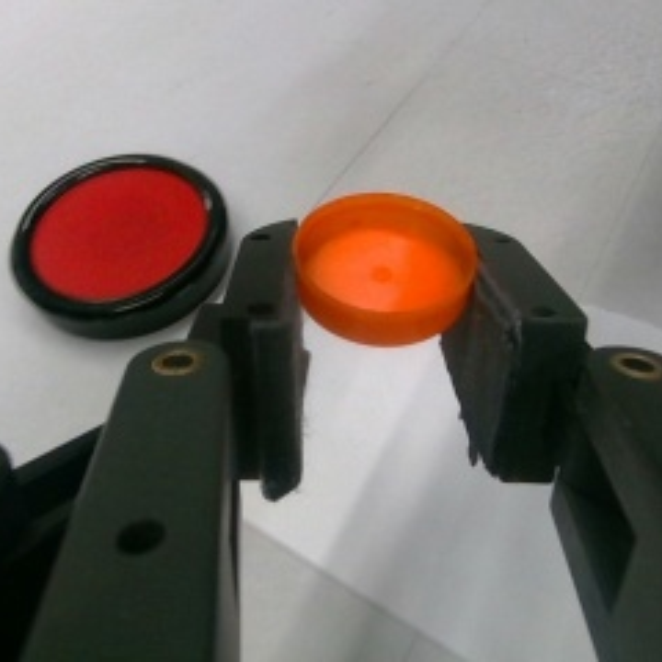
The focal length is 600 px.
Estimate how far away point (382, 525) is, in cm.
15.1
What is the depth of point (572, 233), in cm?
20.1
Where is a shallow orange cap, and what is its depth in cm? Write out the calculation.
Pixel: (384, 252)
Edges: (296, 268), (475, 268)
Apparent span = 475 - 296 = 179 px
Real span: about 2.6 cm
Depth = focal length * real span / apparent span = 600 * 2.6 / 179 = 8.7 cm
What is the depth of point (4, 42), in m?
0.271
